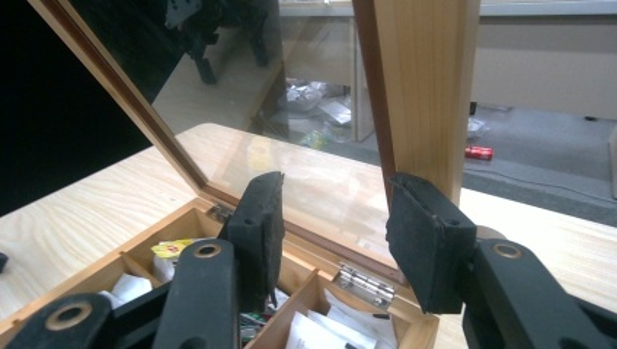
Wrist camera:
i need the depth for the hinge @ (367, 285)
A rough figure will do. Somewhere near 20 cm.
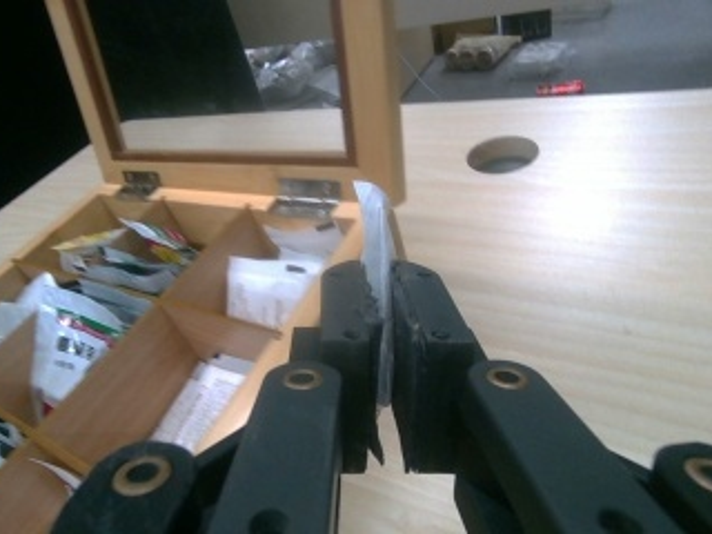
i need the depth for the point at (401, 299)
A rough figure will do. Somewhere near 9 cm.
